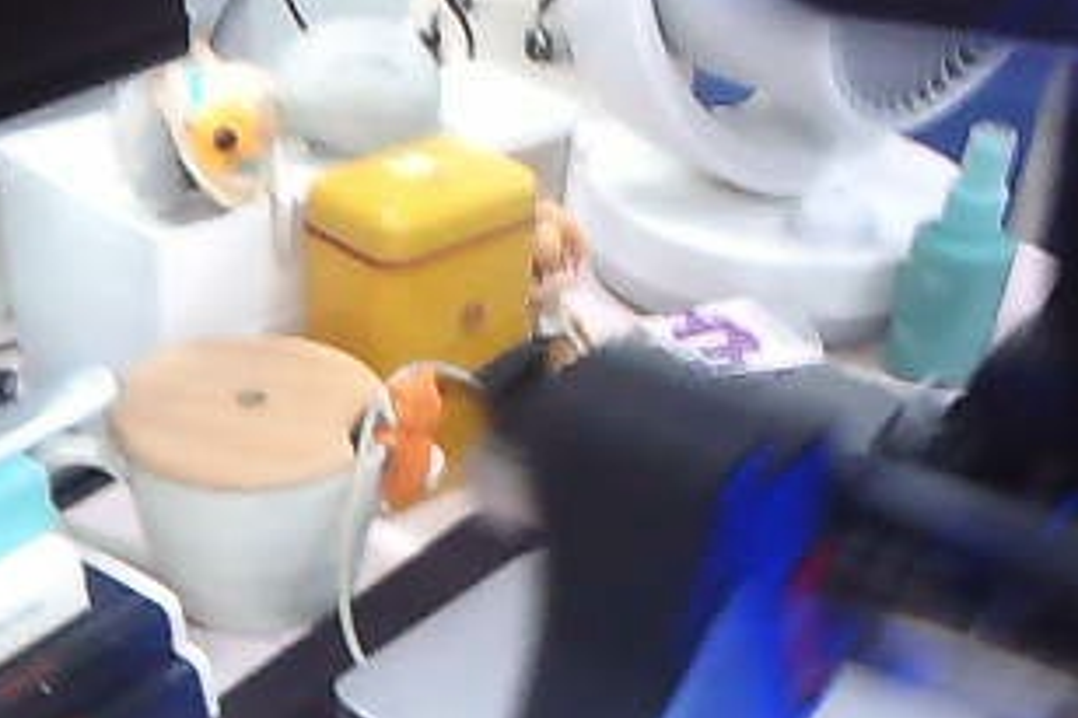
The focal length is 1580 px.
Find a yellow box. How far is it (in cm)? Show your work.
Position in the image: (418, 229)
Edge pixels: (306, 255), (530, 255)
Apparent size = 530 − 306 = 224 px
Real size ≈ 9.0 cm
Distance from the camera = focal length × real size / apparent size = 1580 × 9.0 / 224 = 63.5 cm
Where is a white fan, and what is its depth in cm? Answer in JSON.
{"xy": [785, 197], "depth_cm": 80.1}
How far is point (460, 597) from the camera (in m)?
0.604
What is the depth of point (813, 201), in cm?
78.8
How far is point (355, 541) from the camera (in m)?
0.582
